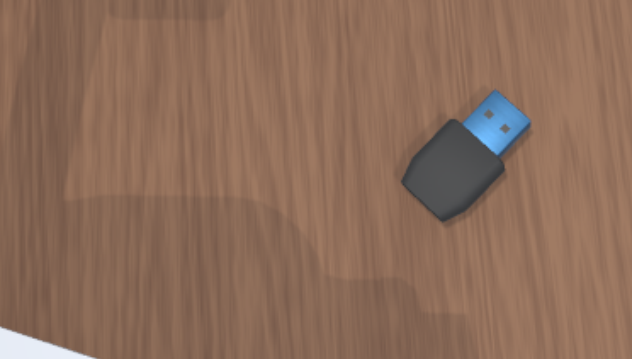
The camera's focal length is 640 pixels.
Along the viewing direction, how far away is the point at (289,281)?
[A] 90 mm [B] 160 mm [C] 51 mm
B
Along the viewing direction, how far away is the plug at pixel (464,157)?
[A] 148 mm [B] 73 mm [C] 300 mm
A
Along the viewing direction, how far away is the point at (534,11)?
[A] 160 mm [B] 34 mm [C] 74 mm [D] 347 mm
A
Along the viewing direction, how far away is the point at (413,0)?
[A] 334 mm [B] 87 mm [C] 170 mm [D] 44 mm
C
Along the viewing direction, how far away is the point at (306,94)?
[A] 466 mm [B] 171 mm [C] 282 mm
B
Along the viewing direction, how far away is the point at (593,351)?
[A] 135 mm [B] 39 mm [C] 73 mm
A
